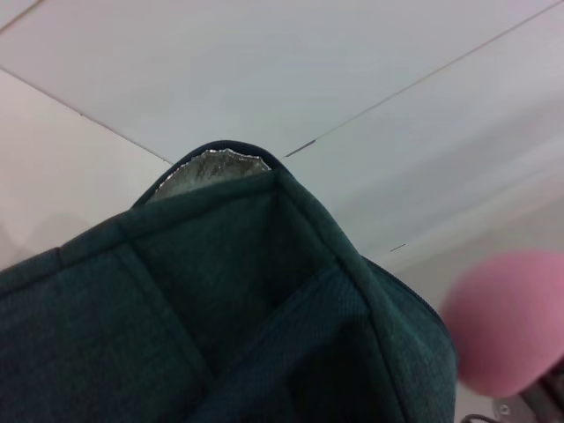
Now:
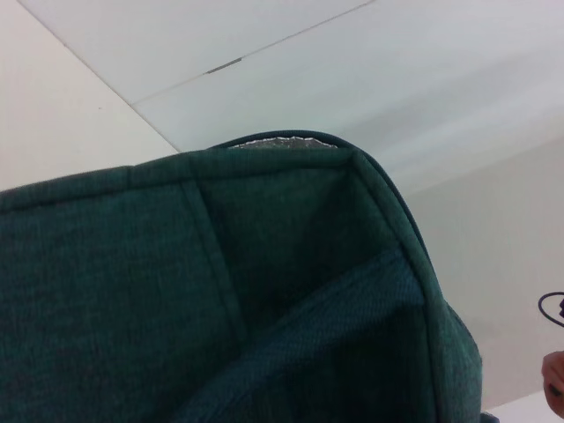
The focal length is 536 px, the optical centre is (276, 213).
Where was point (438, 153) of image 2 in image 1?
[535, 181]
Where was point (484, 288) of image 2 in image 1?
out of view
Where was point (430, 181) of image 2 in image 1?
[534, 206]
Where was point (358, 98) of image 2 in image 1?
[433, 150]
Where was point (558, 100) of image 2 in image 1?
out of view
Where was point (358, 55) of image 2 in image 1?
[424, 117]
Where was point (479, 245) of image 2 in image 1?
out of view
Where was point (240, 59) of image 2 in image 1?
[314, 141]
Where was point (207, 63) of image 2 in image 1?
[283, 150]
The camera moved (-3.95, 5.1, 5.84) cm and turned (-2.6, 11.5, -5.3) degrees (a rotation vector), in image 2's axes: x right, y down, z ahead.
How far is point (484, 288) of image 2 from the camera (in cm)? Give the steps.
In image 1: out of view, so can't triangulate
Depth ~ 153.9 cm
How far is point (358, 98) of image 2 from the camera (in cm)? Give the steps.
In image 1: (433, 150)
Lens distortion: small
Without the rotation = (433, 150) rotated by (2.6, -11.5, 5.3) degrees = (328, 137)
Disparity in y = 137 - 98 = 39 px
Pixels from centre = 137 - 213 = -76 px
Depth = (focal length * move down - pixels from centre * move ahead) / disparity = (536 * 5.1 - (-76) * 5.84) / 39 = (2733.6 - (-443.84)) / 39 = 3177.44 / 39 = 81.5 cm
